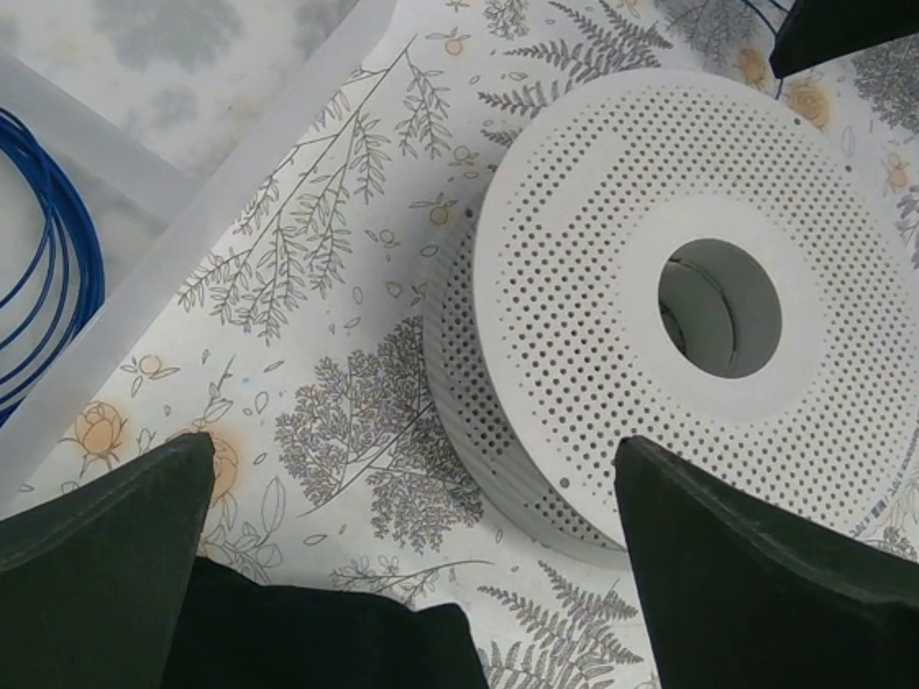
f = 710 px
1. Relative to the photo, should the white perforated plastic spool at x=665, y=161 be pushed down or up so it arrives at the black cloth at x=312, y=666?
Down.
2. In this image, should the gripper shift left or right to narrow the gap between itself and the white perforated plastic spool?
Right.
3. Is 6 centimetres forward too far, in the sense that the gripper's fingertips would go past the white perforated plastic spool? Write 1 for yes and 0 for no.
0
4. In the photo, is the white perforated plastic spool right or left of the black cloth at x=312, y=666?
Right.
